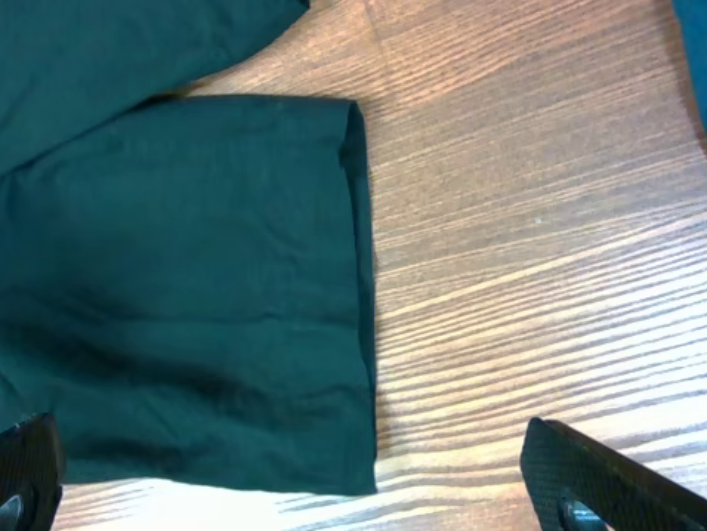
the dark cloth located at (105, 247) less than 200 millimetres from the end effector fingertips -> no
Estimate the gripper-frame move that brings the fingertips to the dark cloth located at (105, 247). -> left by 153 millimetres, down by 71 millimetres, forward by 266 millimetres
